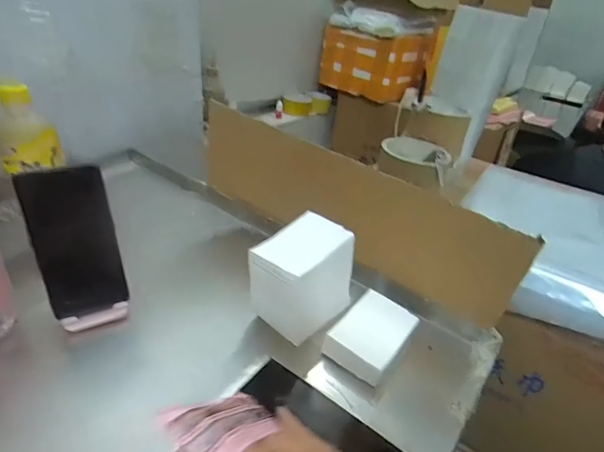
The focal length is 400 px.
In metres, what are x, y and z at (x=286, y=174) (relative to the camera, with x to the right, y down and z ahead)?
(-0.022, -0.070, 0.552)

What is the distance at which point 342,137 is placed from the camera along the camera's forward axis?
128.6 cm

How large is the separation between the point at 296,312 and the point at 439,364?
0.579 feet

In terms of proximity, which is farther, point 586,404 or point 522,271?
point 586,404

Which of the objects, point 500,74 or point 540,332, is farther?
point 500,74

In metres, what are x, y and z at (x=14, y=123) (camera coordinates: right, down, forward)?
(-0.318, -0.114, 0.442)

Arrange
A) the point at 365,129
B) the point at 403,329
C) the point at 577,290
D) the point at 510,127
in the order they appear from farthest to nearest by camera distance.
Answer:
the point at 365,129 > the point at 510,127 > the point at 577,290 > the point at 403,329

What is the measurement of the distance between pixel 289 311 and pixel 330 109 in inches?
40.33

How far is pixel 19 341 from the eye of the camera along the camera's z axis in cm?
45.6

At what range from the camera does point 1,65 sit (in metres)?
0.571

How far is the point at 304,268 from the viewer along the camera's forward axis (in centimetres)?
40.2

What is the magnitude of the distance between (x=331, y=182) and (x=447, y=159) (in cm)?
18.4

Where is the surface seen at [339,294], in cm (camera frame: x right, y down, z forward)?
(4.4, 8.1, 47.0)

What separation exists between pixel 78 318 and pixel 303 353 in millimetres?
253

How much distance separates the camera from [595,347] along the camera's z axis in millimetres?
493

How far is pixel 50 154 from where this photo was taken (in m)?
0.472

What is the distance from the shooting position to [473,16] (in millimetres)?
639

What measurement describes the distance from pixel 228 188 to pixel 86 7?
348mm

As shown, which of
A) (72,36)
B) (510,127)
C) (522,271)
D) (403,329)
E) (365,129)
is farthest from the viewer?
(365,129)

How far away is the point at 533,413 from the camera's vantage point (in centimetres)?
59.8

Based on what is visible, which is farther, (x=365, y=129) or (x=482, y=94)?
(x=365, y=129)

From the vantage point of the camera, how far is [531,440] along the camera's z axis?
0.623 metres

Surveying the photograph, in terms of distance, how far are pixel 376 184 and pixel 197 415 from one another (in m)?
0.303
